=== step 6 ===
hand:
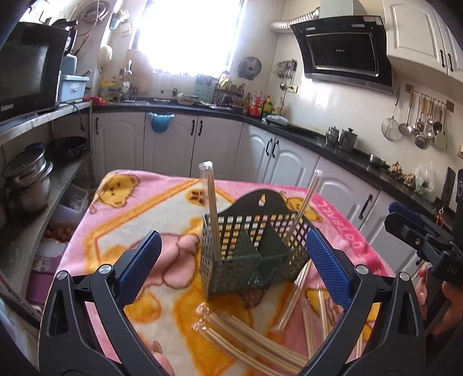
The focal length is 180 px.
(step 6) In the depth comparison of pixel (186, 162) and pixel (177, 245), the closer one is pixel (177, 245).
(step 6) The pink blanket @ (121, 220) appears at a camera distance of 34.7 cm.
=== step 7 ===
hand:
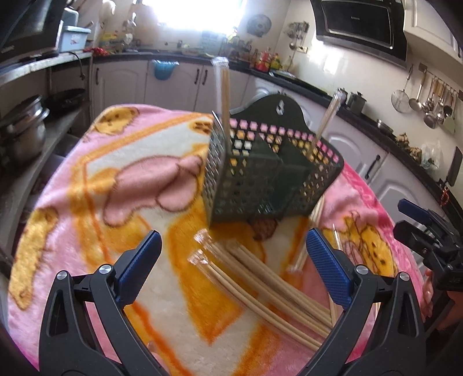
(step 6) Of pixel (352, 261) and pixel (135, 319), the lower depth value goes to pixel (135, 319).
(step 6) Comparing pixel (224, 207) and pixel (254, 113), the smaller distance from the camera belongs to pixel (224, 207).
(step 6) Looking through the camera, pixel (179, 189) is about 52.5 cm away.
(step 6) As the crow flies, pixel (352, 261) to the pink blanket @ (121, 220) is 57.1 cm.
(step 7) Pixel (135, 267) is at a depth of 7.2 cm.
